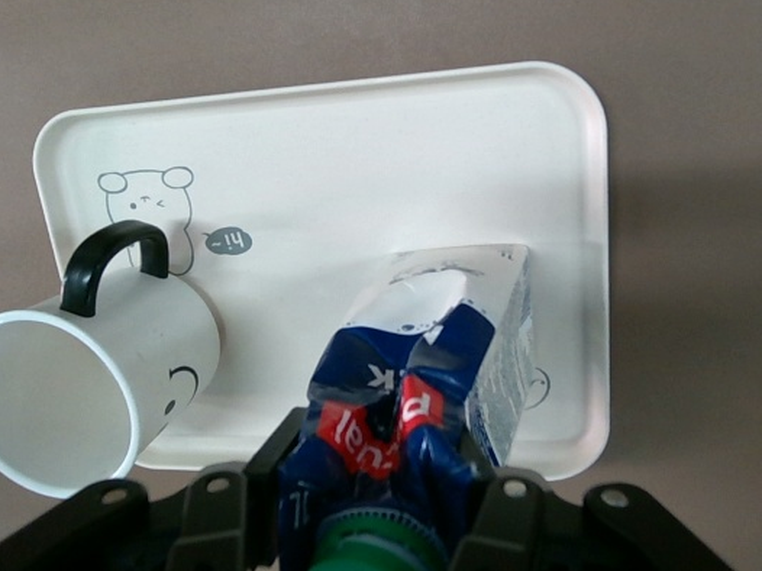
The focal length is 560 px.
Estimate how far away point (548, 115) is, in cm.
26.7
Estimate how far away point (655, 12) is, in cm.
25.2
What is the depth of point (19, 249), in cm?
33.9
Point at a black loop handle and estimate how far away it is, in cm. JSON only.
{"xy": [87, 264], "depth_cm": 25.0}
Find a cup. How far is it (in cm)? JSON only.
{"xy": [68, 383], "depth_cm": 31.0}
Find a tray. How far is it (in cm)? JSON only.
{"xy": [284, 192], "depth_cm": 30.0}
